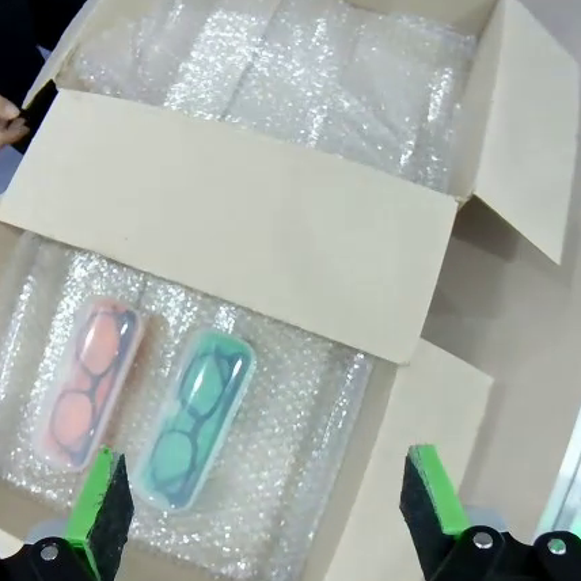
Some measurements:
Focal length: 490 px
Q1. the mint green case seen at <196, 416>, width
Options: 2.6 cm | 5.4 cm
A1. 5.4 cm

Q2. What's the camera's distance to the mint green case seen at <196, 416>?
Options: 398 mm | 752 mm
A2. 398 mm

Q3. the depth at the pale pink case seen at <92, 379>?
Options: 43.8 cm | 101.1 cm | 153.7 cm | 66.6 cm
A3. 43.8 cm

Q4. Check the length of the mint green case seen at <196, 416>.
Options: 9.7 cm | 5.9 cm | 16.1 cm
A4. 16.1 cm

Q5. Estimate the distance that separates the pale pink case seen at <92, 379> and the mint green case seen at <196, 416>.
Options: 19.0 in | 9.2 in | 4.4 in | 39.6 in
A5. 4.4 in

